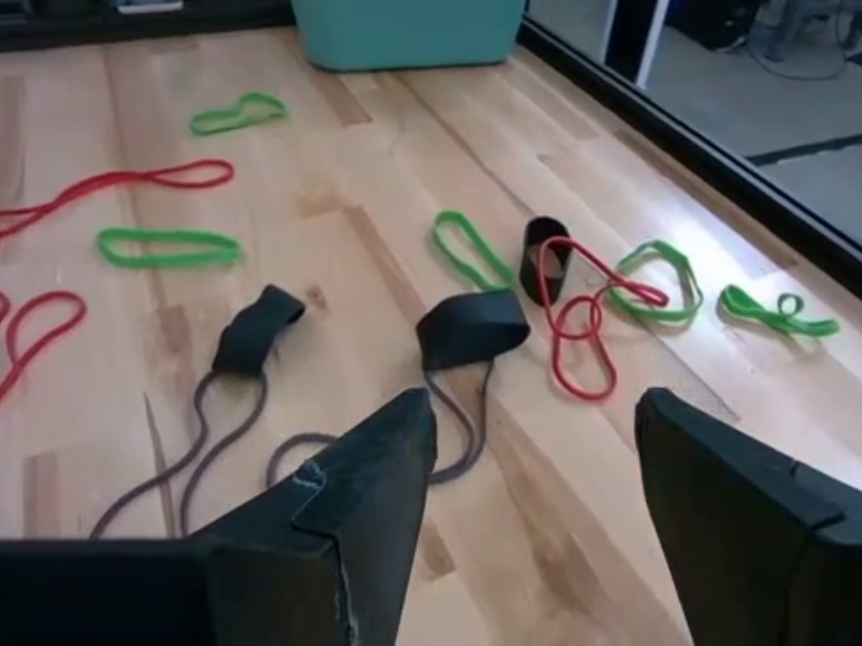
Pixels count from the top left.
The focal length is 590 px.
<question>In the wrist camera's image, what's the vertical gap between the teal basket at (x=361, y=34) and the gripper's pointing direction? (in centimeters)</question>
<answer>up: 10.5 cm</answer>
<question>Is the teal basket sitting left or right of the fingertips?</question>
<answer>left</answer>
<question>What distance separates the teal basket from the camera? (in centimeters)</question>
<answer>45.1 cm</answer>
